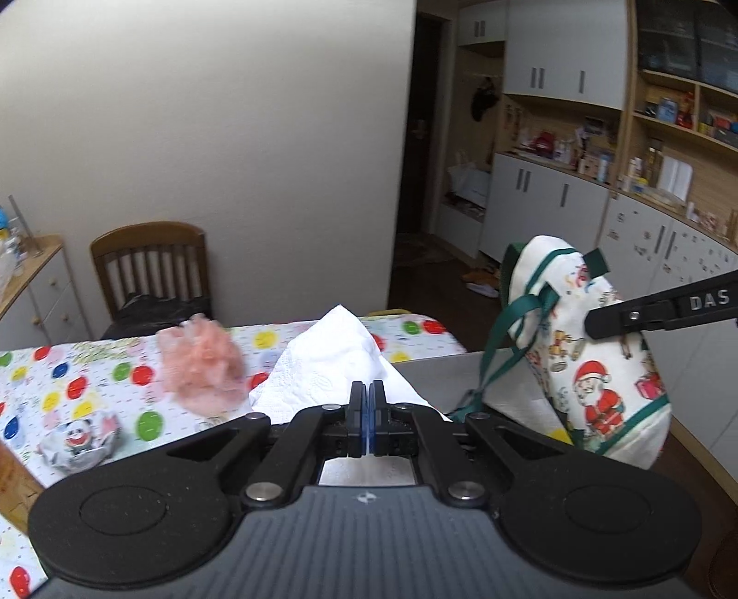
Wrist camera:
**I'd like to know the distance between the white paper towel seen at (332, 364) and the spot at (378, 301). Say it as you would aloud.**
One hundred thirty-six centimetres.

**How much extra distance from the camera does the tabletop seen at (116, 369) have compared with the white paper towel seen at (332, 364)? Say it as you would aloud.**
Twenty-seven centimetres.

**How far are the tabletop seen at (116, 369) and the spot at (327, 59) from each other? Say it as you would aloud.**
One hundred eight centimetres.

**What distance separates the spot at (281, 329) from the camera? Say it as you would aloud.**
Fifty-eight centimetres.

